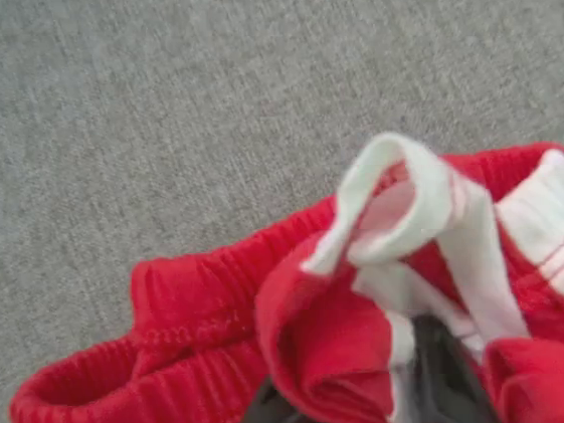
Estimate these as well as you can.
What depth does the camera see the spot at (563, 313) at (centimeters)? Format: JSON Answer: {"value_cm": 9.0}
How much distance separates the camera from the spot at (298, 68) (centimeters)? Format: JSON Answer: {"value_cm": 13.5}
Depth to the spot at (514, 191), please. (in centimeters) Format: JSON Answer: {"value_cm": 9.5}
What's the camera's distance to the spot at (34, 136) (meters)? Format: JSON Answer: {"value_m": 0.149}
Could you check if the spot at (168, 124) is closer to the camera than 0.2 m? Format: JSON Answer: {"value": true}
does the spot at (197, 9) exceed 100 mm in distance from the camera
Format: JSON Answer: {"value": true}
